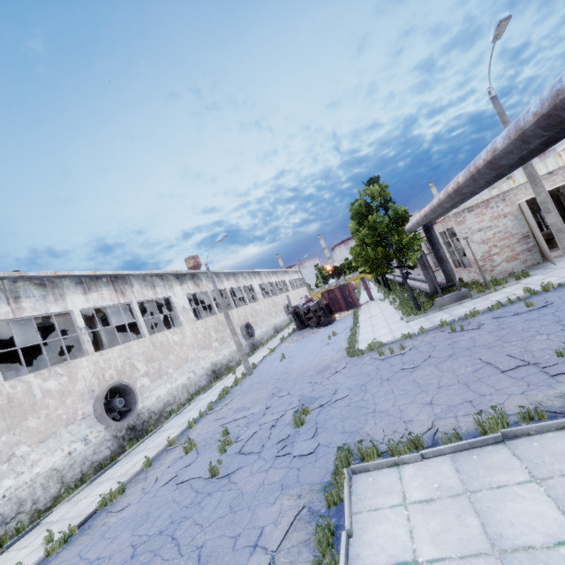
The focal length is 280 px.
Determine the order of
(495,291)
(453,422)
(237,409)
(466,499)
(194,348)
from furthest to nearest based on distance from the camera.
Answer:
(194,348)
(495,291)
(237,409)
(453,422)
(466,499)

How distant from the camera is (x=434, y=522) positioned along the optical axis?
4.33 m

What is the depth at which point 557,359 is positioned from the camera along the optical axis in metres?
7.09

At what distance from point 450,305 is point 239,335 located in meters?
21.0

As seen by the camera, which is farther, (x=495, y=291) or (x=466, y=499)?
(x=495, y=291)

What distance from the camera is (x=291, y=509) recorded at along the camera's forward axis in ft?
18.7

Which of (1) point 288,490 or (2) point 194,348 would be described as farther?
(2) point 194,348

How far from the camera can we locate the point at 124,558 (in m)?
6.48

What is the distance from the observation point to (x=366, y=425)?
777 centimetres

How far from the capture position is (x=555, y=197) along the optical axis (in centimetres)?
2653

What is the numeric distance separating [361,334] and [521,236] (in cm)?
1156

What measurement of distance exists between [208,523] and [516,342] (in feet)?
32.9

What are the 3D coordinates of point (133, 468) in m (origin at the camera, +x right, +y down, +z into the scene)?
(-6.27, 7.83, 11.90)

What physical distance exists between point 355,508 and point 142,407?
1535cm

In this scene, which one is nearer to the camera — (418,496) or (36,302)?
(418,496)

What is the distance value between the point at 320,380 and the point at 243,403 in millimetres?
4406

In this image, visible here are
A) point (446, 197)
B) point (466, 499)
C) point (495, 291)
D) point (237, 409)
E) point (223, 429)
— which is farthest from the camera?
point (495, 291)

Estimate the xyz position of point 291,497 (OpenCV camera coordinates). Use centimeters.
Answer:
(20, 470, 618)

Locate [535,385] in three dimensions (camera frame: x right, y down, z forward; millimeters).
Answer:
(5802, 2359, 6480)

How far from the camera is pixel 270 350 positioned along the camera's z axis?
26453mm

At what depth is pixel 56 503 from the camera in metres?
11.1

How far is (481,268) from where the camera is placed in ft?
53.9

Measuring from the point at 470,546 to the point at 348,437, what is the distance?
12.7 ft
